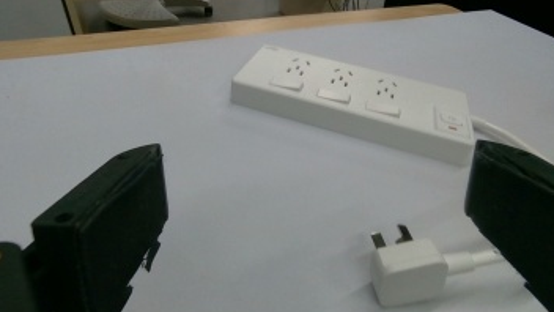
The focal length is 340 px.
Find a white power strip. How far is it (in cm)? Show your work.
Position in the image: (406, 114)
Opposite edges: (242, 69), (473, 132)
Size in the image = sqrt((473 - 242)^2 + (132 - 69)^2) = 239 px
Actual size: about 21.1 cm
Depth = focal length * actual size / size in the image = 340 * 21.1 / 239 = 30.0 cm
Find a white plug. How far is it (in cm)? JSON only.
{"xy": [411, 267], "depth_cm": 17.1}
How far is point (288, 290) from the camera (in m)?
0.192
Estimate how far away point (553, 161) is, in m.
0.304
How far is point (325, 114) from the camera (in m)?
0.299
